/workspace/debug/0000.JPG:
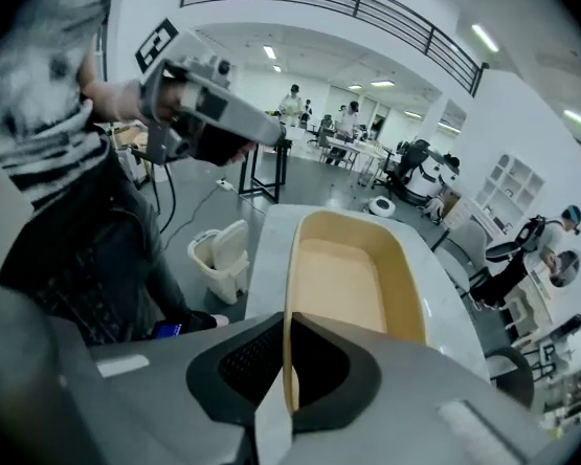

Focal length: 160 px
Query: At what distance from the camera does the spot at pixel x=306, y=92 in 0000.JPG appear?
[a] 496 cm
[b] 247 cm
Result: a
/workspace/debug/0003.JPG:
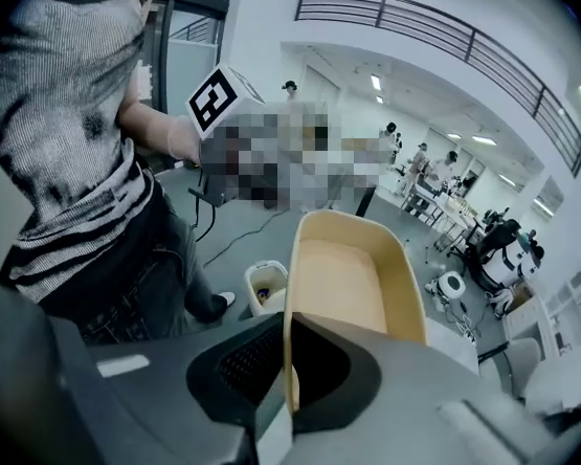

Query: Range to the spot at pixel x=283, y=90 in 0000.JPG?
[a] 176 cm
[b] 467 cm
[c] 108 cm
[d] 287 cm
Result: b
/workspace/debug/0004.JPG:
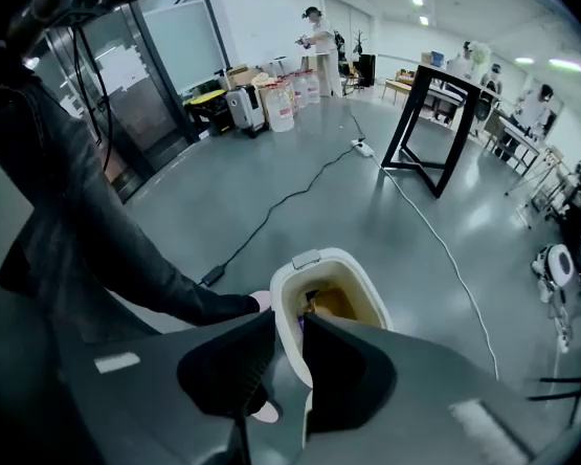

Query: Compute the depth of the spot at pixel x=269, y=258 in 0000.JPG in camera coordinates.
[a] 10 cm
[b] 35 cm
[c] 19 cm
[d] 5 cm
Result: b
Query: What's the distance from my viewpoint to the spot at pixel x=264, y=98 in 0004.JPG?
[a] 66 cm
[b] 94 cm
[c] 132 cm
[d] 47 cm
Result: c
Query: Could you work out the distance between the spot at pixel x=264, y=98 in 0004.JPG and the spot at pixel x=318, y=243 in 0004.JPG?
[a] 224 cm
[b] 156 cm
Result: b
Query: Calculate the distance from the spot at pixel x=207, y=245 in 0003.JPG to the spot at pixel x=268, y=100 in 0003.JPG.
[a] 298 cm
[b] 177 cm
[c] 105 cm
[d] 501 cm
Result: a
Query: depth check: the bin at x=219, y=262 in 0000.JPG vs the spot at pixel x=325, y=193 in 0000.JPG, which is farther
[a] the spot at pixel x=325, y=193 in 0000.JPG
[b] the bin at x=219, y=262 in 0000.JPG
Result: a
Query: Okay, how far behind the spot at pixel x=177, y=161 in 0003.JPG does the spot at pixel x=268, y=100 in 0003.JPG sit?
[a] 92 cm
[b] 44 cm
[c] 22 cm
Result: b
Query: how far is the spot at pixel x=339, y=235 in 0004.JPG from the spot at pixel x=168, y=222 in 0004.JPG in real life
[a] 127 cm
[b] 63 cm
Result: a
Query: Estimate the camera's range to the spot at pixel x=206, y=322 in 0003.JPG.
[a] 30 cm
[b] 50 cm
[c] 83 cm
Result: c
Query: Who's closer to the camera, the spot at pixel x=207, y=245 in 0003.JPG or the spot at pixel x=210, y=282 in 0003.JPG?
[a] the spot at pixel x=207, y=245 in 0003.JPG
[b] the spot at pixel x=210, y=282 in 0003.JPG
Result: b
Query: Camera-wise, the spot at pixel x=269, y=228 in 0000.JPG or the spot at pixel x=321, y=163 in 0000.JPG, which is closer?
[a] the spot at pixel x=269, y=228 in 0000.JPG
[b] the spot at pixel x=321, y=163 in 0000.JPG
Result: a
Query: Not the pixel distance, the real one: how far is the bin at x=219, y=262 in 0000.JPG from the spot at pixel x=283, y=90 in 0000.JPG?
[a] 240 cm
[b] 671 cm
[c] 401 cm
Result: b
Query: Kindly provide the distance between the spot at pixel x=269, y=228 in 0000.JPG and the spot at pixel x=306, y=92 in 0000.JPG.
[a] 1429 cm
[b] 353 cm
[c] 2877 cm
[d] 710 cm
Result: d
